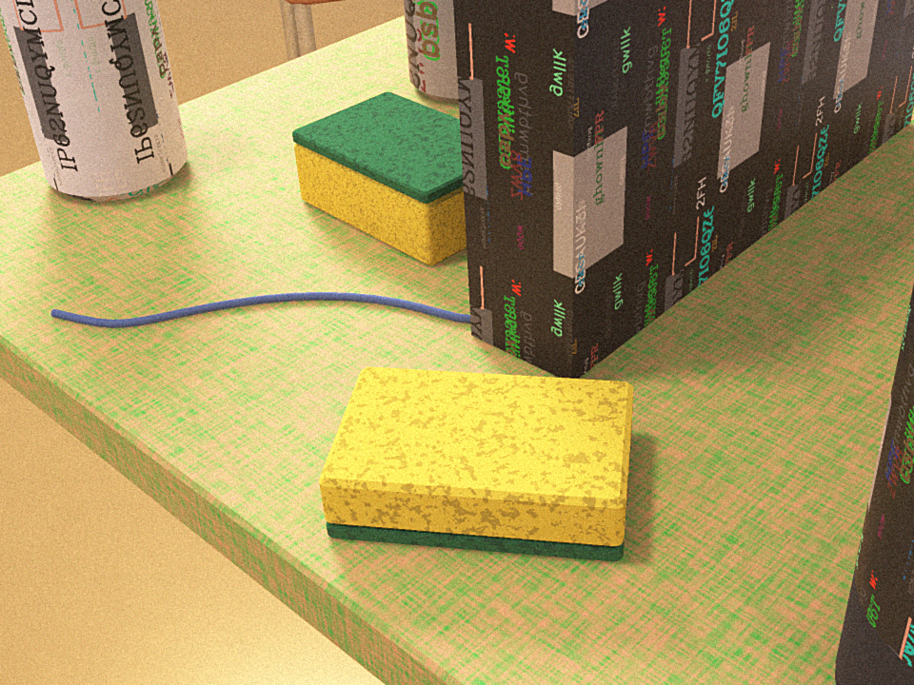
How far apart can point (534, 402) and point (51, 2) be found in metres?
0.303

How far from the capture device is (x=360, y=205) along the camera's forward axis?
1.794 feet

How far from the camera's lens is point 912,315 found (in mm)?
261

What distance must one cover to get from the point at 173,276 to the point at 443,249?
124 mm

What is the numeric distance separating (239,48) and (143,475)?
8.759 ft

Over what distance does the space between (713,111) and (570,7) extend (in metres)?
0.112

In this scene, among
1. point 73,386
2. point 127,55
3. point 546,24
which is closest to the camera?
point 546,24

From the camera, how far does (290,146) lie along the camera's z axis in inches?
25.17

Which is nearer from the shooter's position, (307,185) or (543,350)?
(543,350)

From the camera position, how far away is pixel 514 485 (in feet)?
1.211

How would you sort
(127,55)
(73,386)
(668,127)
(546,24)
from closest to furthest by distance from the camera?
(546,24) → (668,127) → (73,386) → (127,55)

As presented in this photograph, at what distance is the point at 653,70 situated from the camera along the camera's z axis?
1.357 feet

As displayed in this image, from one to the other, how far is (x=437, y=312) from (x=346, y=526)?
0.434 ft

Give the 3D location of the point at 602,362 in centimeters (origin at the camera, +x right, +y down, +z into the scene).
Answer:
(5.8, 0.8, 46.4)

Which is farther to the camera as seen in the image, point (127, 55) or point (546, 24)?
point (127, 55)

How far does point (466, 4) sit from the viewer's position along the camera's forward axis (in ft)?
1.304

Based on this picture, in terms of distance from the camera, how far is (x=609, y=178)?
0.418m

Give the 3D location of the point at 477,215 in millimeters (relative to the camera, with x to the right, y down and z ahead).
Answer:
(8, -48, 444)

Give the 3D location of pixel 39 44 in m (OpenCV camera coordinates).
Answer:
(-0.195, -0.139, 0.544)

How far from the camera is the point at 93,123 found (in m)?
0.567

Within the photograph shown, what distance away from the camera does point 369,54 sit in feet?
2.434

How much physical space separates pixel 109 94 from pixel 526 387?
0.915 feet
